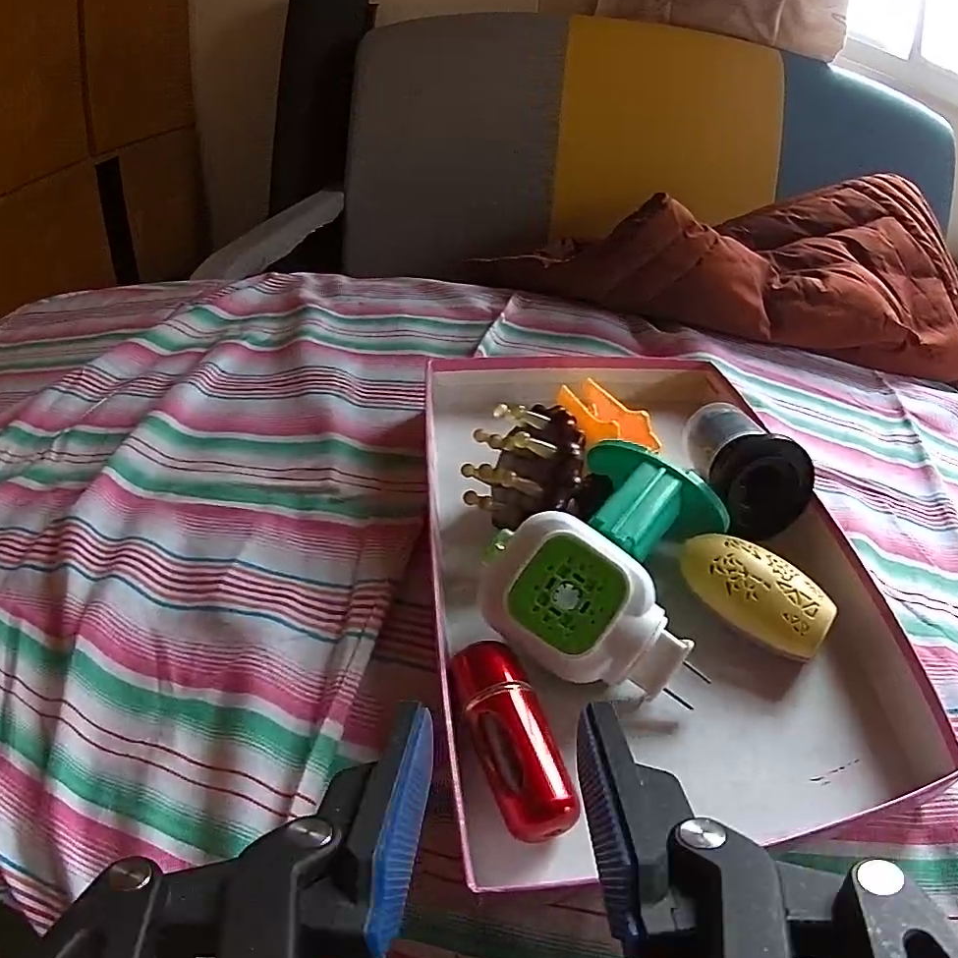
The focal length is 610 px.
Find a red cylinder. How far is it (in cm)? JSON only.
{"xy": [515, 756], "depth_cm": 18.3}
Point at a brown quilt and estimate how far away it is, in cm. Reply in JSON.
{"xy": [793, 274], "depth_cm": 50.0}
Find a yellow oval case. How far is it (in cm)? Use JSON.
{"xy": [759, 593], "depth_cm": 23.0}
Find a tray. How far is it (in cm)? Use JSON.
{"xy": [901, 648], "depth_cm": 21.1}
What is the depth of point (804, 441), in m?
0.37
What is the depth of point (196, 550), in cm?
27.9
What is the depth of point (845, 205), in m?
0.58
